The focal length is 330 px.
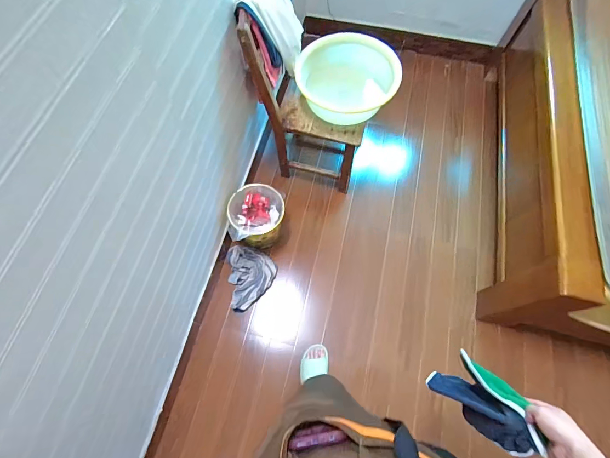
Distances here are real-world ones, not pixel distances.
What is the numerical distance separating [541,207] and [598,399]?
82.5cm

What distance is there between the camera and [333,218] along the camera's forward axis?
4.942ft

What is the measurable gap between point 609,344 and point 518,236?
1.630ft

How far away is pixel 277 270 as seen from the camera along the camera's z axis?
1389 mm

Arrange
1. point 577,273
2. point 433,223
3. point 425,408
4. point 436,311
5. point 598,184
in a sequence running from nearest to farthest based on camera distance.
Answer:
point 577,273, point 598,184, point 425,408, point 436,311, point 433,223

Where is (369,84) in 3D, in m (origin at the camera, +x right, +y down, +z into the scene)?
(0.238, -0.544, 1.236)

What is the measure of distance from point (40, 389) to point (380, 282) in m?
1.15

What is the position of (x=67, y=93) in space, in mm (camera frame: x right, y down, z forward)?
(-357, -202, 477)

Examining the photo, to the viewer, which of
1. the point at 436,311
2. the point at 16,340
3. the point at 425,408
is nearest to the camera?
the point at 16,340

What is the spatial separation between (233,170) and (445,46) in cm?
139.3

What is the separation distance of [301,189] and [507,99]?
3.343 ft

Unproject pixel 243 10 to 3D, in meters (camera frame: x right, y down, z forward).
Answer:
(-0.180, -0.630, 0.939)

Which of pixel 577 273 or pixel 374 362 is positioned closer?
pixel 577 273

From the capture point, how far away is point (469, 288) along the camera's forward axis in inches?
53.68

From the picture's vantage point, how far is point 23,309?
48.7 cm

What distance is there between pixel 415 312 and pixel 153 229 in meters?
1.05

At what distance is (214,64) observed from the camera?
0.92m

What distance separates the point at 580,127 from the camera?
3.737 feet

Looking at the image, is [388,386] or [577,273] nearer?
[577,273]

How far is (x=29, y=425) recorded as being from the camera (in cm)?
54.3

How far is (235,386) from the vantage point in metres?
1.25

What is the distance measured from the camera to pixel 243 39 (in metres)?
0.94
